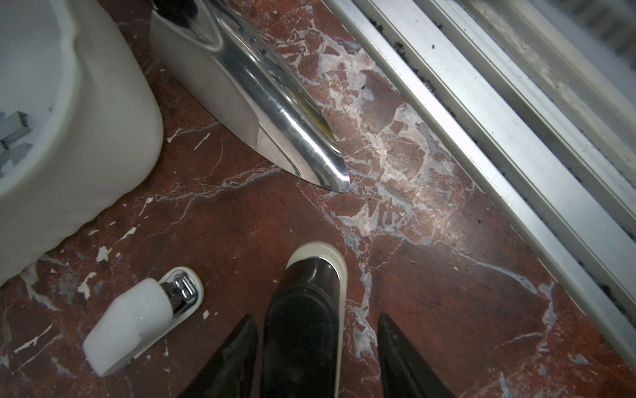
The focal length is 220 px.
If the chrome stapler near 257,86 rolls and bumps the small white stapler near 137,317, does the small white stapler near 137,317 get pushed right or left as the camera sees it?
A: right
B: left
Answer: B
Numbering the items starting from the image's right edge, which gets number 1, the small white stapler near 137,317 or the chrome stapler near 257,86?
A: the chrome stapler
B: the small white stapler
Answer: A
